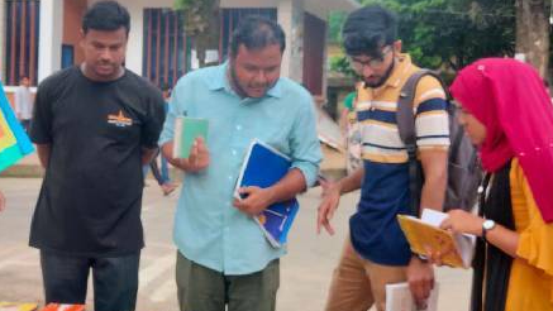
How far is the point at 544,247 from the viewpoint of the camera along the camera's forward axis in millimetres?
2529

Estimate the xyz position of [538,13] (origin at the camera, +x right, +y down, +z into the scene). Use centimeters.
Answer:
(436, -236, 1476)

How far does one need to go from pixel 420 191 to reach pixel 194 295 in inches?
39.0

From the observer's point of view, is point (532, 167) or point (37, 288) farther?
point (37, 288)

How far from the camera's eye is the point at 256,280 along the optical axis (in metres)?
3.42

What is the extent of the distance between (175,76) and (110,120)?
14875 millimetres

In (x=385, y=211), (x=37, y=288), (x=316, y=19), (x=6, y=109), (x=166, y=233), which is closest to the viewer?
(x=6, y=109)

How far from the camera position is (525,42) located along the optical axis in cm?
1477

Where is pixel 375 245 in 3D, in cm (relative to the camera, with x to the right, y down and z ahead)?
(39, 36, 338)

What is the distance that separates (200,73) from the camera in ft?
11.6

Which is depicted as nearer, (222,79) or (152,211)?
(222,79)

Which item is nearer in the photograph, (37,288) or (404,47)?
(37,288)

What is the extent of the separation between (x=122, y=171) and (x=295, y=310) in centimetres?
220

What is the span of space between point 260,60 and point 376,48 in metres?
0.44

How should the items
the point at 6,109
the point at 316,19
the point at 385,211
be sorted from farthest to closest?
the point at 316,19 → the point at 385,211 → the point at 6,109

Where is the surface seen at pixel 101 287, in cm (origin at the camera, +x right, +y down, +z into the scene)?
(-75, 57, 363)

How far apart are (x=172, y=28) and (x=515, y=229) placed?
16.1m

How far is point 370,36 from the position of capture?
3276mm

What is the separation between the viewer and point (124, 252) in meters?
3.63

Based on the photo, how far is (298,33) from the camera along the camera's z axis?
56.2 feet

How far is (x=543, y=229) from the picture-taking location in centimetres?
255

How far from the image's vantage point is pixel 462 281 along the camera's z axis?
21.3ft

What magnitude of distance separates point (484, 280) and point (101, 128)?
5.62 ft
